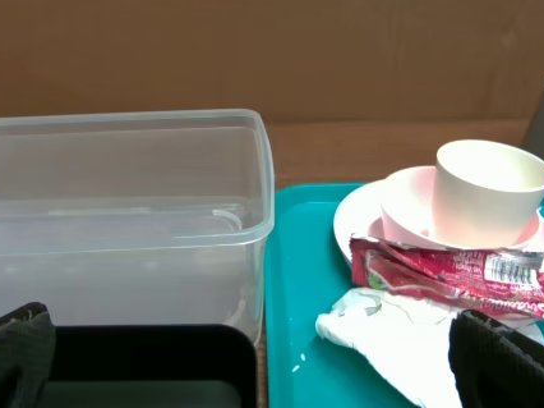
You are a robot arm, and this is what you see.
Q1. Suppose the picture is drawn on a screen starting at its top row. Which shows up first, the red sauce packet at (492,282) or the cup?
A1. The cup

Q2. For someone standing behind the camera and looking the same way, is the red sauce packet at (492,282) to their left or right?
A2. Right

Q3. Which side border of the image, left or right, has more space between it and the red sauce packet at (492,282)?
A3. Left

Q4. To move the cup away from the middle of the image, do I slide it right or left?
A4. Right

